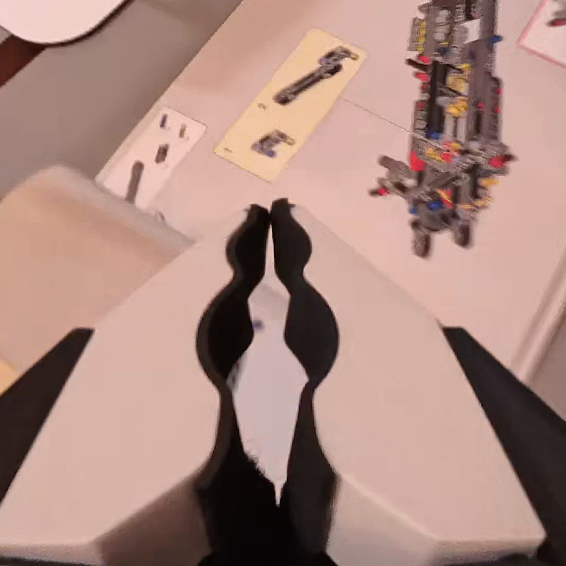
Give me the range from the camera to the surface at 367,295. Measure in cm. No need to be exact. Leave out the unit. 10
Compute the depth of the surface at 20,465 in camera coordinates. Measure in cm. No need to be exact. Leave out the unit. 7
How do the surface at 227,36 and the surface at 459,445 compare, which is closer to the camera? surface at 459,445
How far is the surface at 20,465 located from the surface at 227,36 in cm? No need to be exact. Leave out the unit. 25
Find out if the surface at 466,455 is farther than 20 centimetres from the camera no
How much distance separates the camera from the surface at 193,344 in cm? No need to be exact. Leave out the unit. 9
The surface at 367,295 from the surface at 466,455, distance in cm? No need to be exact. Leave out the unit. 4
